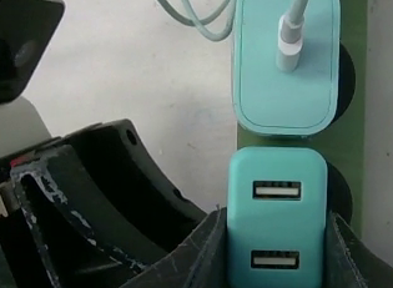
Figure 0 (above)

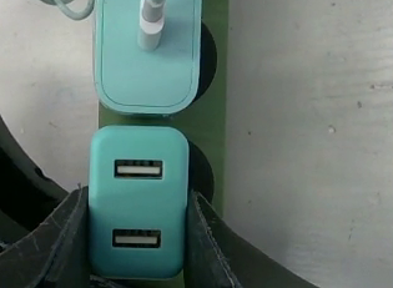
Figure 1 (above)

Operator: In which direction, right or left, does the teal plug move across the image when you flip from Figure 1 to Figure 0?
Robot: right
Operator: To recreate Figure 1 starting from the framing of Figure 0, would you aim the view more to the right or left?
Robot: right
